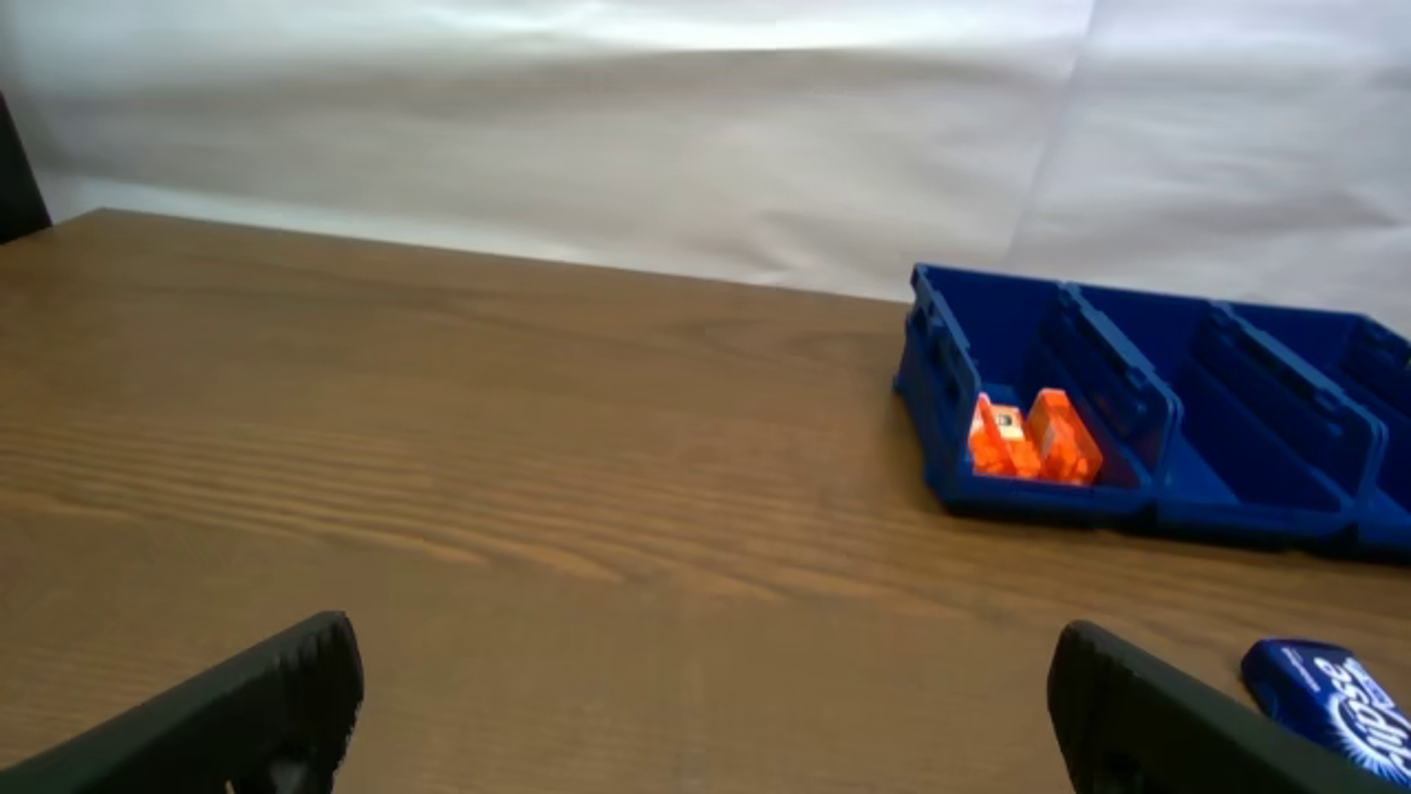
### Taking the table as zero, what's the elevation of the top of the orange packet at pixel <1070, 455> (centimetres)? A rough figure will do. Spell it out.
Four centimetres.

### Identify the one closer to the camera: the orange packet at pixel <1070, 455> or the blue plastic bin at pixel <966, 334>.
The orange packet.

